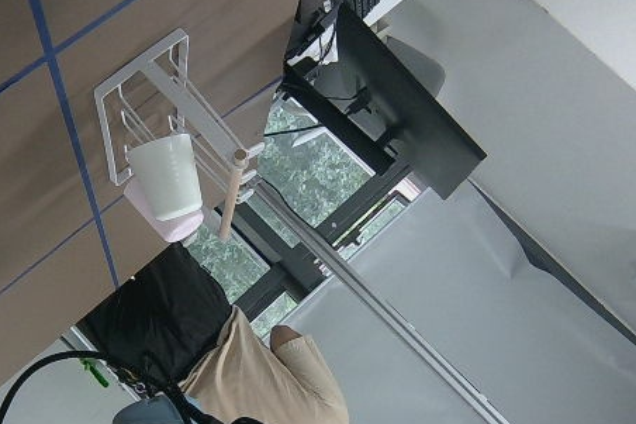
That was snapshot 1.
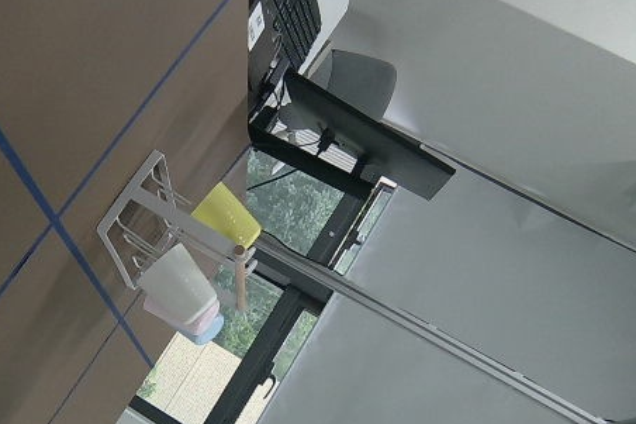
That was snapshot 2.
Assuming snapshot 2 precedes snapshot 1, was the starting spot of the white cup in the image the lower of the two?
Yes.
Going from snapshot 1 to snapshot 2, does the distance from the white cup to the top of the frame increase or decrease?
Increase.
